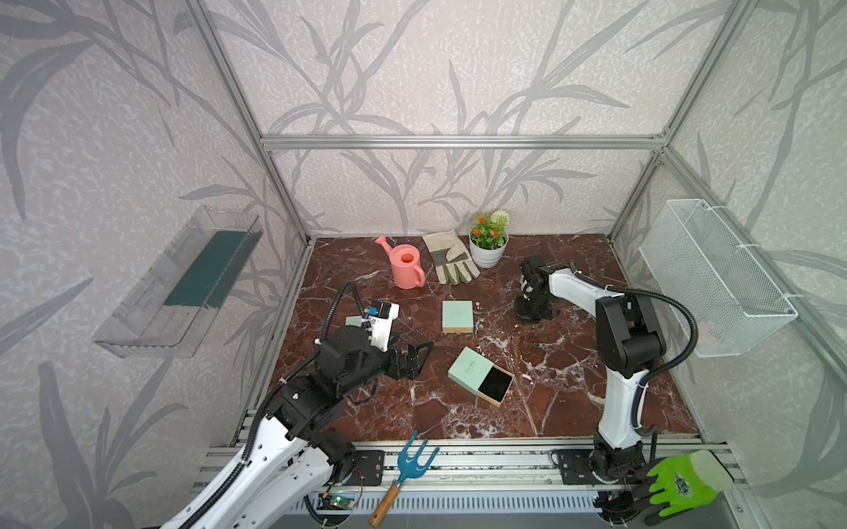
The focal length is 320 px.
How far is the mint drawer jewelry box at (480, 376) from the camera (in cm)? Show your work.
Actual size ≈ 9.4 cm
Edge pixels: (471, 392), (489, 361)
Size in pixels = √((489 − 471)² + (392 − 361)²) = 36 px
Depth = focal length × actual size ÷ size in pixels = 320 × 9.4 ÷ 36 = 83.6 cm
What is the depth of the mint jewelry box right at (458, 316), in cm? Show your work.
Actual size ≈ 9.8 cm
Edge pixels: (441, 316), (474, 316)
Size in pixels = 474 − 441 = 33 px
Depth = focal length × actual size ÷ size in pixels = 320 × 9.8 ÷ 33 = 95.0 cm
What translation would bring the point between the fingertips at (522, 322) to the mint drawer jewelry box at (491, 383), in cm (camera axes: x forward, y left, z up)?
-15.2, 11.7, -13.1
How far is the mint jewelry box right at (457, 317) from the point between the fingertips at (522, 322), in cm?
20.0
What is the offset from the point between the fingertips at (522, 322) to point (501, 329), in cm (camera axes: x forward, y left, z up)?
-0.6, 6.6, -2.0
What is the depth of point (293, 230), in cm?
120.3
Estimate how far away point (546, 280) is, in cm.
75.1
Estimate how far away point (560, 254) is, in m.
1.19
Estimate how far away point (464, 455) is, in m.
0.78
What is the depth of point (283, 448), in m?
0.45
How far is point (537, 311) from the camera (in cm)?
86.9
